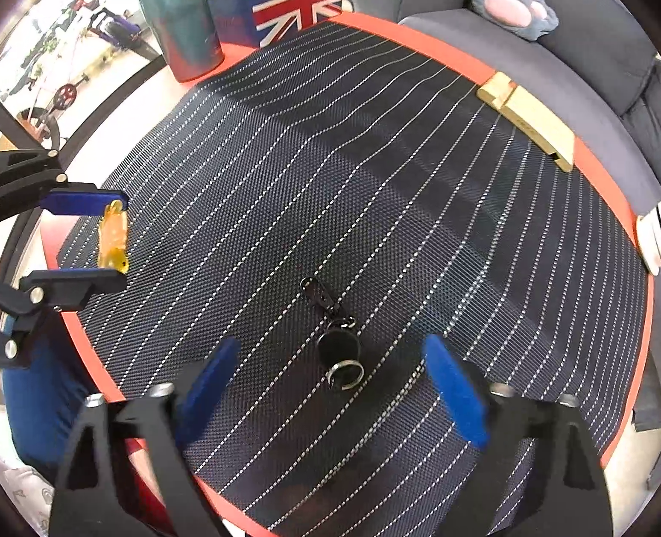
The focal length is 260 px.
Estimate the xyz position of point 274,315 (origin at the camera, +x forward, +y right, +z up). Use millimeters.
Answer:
(145, -32, -26)

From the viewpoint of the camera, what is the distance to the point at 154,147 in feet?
0.59

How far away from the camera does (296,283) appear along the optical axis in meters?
0.15

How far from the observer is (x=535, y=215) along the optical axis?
0.537 ft

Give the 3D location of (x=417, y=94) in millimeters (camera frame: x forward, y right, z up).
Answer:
(194, 81, 160)

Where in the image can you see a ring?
(341, 351)

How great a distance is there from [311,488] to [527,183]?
28.0 cm

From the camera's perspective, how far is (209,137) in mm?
179

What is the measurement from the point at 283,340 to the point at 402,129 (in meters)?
0.17

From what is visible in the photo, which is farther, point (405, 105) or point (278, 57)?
point (278, 57)

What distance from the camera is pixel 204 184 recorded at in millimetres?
167

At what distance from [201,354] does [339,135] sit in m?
0.17

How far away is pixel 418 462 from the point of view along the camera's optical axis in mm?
121

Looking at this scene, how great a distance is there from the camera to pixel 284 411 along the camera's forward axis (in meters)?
0.13

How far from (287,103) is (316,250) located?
5.27 inches

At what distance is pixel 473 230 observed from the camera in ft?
0.51

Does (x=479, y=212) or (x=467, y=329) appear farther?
(x=479, y=212)
